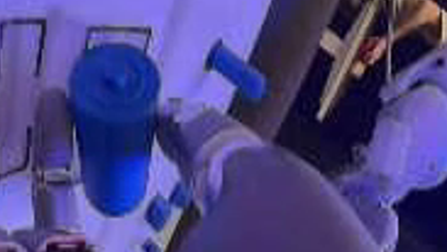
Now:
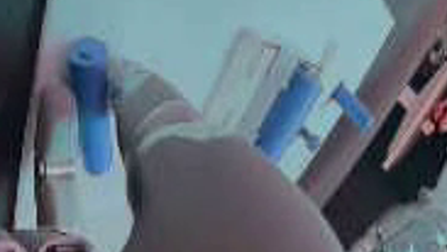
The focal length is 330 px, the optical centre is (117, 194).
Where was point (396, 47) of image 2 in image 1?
out of view
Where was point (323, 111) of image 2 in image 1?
[204, 84]
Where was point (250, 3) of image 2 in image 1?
out of view
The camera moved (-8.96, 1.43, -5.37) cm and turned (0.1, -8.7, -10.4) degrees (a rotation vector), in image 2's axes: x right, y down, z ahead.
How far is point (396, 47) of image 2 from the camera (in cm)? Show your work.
Same point in image 1: out of view, so can't triangulate
Depth by eye ≈ 34.4 cm
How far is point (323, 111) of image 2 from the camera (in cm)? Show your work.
Same point in image 1: (204, 84)
Lens distortion: too large to triangulate
Depth by eye ≈ 28.9 cm
